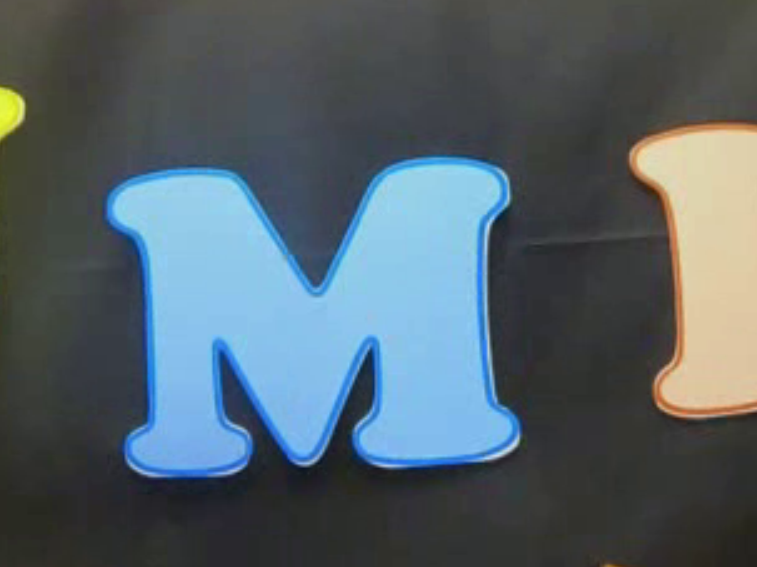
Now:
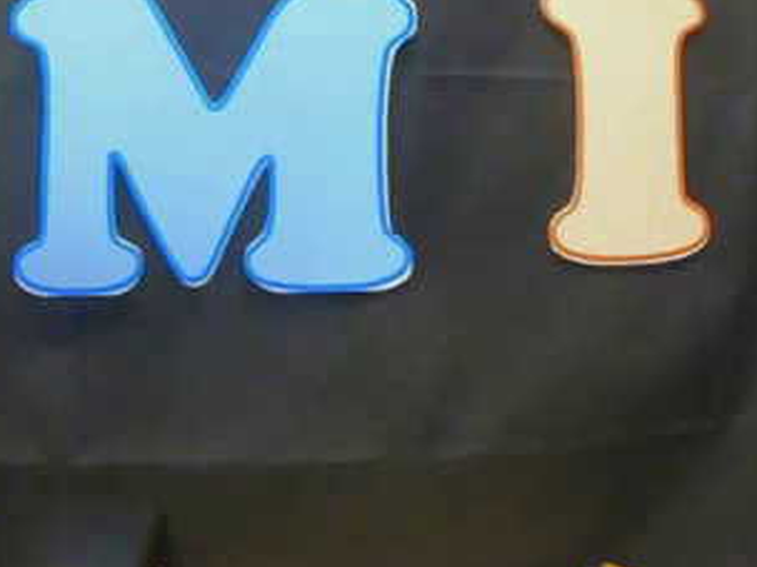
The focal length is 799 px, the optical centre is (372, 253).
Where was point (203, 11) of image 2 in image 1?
[298, 194]
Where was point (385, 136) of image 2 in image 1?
[486, 311]
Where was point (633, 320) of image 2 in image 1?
[740, 465]
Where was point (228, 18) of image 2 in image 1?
[324, 201]
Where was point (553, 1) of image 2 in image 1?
[642, 157]
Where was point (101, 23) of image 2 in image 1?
[197, 212]
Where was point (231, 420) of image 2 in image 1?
out of view
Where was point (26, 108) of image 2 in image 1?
[128, 296]
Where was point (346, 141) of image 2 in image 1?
[448, 319]
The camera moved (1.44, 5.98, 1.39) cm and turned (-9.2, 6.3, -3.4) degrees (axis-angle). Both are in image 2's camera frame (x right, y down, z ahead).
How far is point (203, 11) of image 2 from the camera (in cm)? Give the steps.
In image 1: (298, 194)
Lens distortion: too large to triangulate
Depth ≈ 66.3 cm
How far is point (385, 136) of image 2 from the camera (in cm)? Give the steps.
In image 1: (486, 311)
Lens distortion: too large to triangulate
Depth ≈ 69.5 cm
